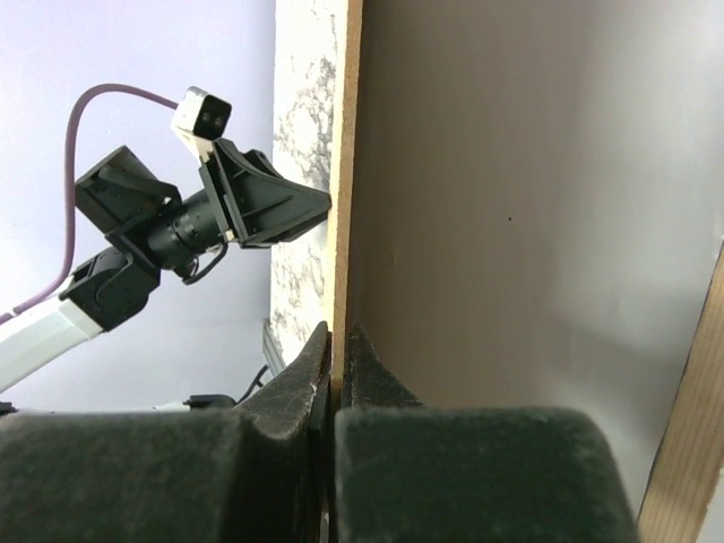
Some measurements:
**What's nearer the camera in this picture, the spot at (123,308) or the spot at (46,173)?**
spot at (123,308)

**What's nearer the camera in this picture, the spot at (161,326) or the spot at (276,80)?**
spot at (276,80)

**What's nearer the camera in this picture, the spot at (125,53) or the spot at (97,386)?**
spot at (125,53)

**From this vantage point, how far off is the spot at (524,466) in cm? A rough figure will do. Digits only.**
3

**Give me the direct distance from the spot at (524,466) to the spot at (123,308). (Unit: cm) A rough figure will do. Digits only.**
49

